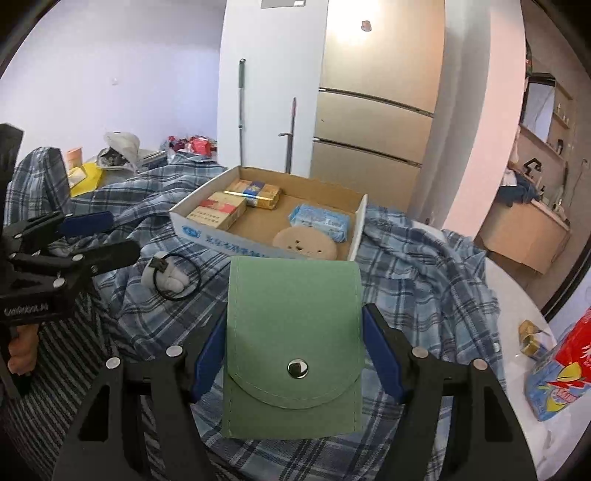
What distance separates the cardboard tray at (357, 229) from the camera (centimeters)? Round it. 29 cm
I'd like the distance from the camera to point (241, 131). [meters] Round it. 1.55 m
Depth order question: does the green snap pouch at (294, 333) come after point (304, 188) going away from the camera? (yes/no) no
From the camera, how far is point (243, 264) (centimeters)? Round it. 11 cm
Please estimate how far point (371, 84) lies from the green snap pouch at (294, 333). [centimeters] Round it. 100 cm
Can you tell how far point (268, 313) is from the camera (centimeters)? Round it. 10 cm
